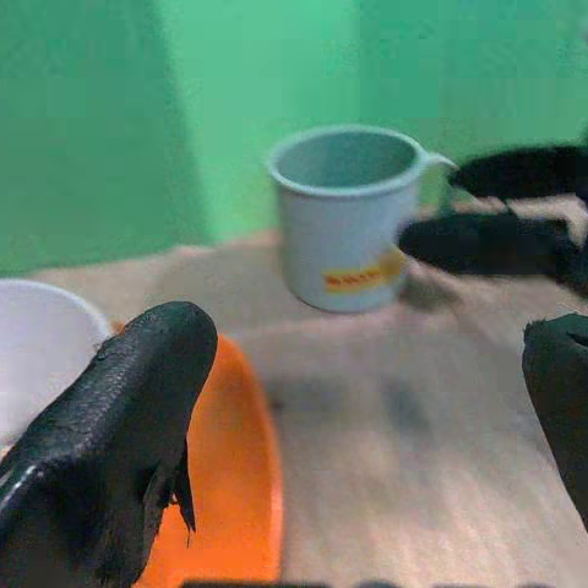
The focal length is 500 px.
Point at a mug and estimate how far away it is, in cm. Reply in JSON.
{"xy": [346, 214], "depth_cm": 24.0}
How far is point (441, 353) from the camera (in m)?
0.266
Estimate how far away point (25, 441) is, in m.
0.060
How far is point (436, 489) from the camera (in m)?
0.205
